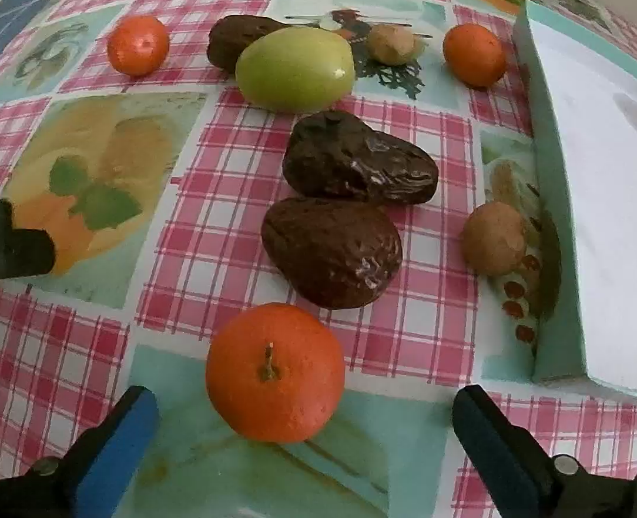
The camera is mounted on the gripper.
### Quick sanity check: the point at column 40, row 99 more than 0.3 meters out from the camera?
No

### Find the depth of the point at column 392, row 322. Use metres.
Roughly 0.120 meters

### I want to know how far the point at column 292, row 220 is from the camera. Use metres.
Roughly 0.110 meters

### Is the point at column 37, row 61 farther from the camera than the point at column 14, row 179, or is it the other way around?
The point at column 37, row 61

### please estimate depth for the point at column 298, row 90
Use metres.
Roughly 0.133 meters

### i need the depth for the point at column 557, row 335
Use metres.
Roughly 0.099 meters

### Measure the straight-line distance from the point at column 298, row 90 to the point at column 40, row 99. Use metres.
Roughly 0.183 meters

